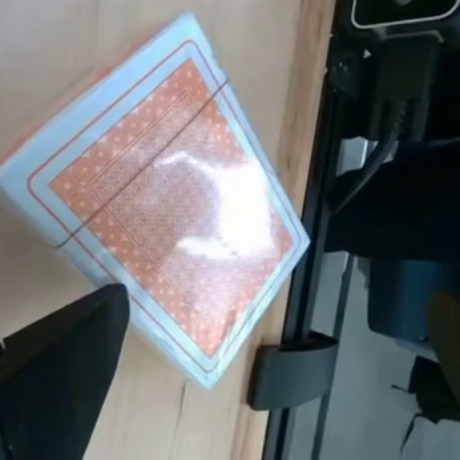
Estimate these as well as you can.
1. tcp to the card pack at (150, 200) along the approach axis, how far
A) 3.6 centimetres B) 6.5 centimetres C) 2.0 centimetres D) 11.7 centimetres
C) 2.0 centimetres
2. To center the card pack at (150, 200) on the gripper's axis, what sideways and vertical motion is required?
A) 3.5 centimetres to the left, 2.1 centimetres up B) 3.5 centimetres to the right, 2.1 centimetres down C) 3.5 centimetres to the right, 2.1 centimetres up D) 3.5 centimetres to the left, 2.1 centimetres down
A) 3.5 centimetres to the left, 2.1 centimetres up
